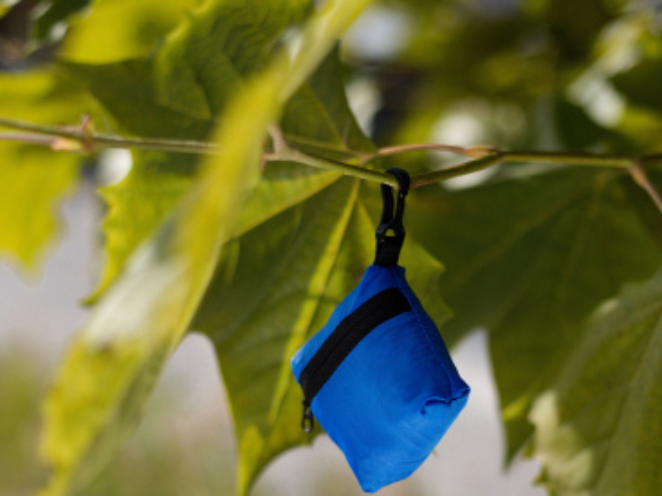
**Question:** What's the depth of the black zipper in this frame?
**Answer:** Approximately 23.1 inches.

**Question:** Tell me the distance between the black carabiner clip located at column 392, row 220 and the shaded leaf located at column 143, row 318.
**Answer:** Approximately 8.5 inches.

**Question:** Is the blue pouch bag farther from the camera than the shaded leaf located at column 143, row 318? Return a boolean.
**Answer:** True

**Question:** What's the camera's distance to the black carabiner clip?
**Answer:** Approximately 24.5 inches.

**Question:** Of the two, the point at column 579, row 246 and the green maple leaf located at column 183, row 94, which is closest to the camera?
**Answer:** The green maple leaf located at column 183, row 94.

**Question:** Tell me the distance from the camera to the point at column 307, row 284.
**Answer:** Approximately 28.1 inches.

**Question:** Looking at this photo, what's the depth of the point at column 390, row 318?
**Answer:** Approximately 23.0 inches.

